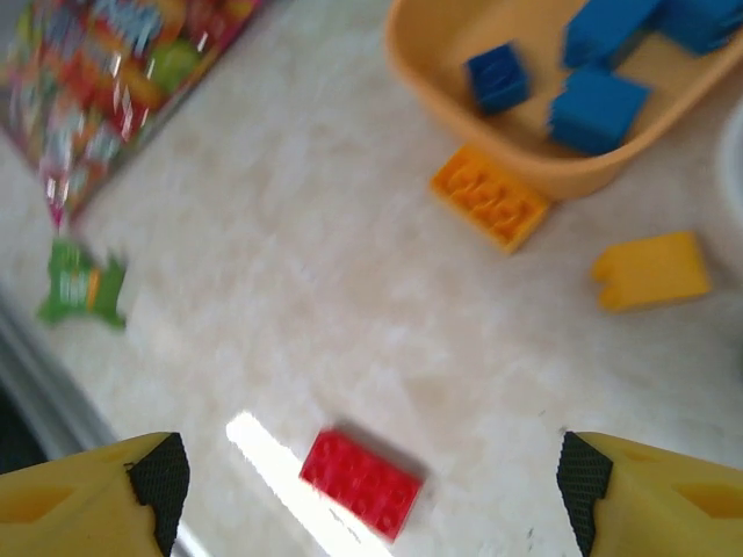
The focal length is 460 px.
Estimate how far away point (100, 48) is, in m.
0.34
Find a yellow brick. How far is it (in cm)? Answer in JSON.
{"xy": [650, 270], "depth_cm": 22.1}
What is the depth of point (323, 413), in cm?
28.2
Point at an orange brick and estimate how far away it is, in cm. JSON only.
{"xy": [491, 199], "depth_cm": 26.5}
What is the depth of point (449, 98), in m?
0.30
